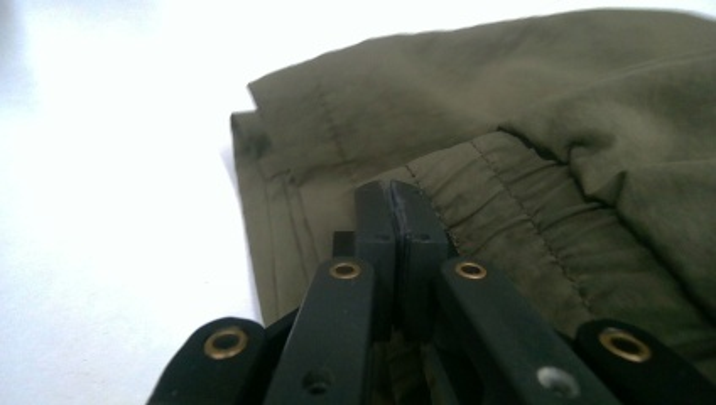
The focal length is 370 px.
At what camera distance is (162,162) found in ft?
0.421

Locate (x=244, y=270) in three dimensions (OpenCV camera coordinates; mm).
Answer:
(-34, 21, 111)

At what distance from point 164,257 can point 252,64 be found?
0.086 meters

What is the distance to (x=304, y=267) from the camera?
3.77 inches

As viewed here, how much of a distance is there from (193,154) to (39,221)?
0.166 feet

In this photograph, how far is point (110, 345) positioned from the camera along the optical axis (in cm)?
10.1

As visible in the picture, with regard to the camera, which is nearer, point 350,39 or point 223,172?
point 223,172

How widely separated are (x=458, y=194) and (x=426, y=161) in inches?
0.70

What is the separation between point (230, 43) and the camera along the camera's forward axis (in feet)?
0.520

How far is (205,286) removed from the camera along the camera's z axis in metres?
0.110

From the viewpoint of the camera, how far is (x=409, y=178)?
0.120 m

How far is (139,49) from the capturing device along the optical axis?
153mm

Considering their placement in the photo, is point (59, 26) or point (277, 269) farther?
point (59, 26)

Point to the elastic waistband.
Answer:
[526, 210]

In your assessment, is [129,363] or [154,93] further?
[154,93]

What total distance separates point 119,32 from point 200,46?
36 mm

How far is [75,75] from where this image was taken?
14.4 cm

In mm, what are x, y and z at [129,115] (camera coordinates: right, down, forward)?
(-86, -32, 137)
